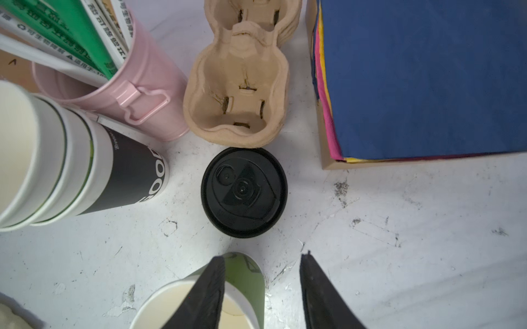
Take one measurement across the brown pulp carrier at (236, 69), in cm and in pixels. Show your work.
Physical size ≈ 10.3 cm
Opposite edges: (193, 64), (289, 76)
Size in pixels = √((289 − 193)² + (76 − 64)²) = 97 px
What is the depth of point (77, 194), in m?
0.13
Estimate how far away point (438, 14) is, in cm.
18.0
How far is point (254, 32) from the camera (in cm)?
19.7
